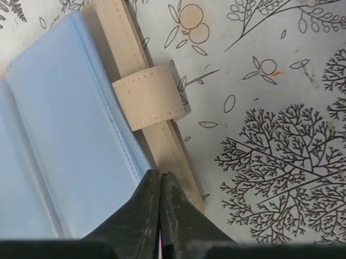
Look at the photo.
### Give me the depth of the strap at column 149, row 95. [cm] Digits only.
14.4

### how wide is the strap at column 149, row 95, more than 1.2 cm?
Yes

